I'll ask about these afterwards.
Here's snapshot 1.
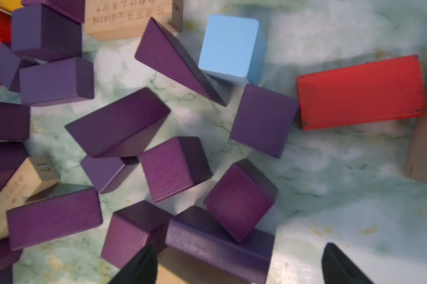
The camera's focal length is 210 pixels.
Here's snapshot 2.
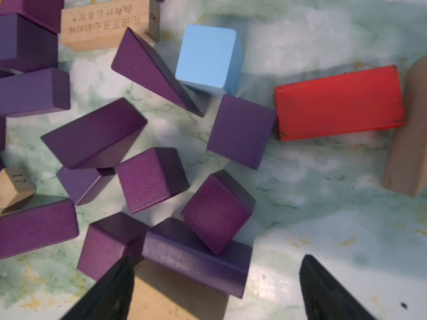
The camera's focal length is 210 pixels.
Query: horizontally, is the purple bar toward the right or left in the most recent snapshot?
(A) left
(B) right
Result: A
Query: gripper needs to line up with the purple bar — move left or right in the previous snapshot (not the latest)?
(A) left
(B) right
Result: A
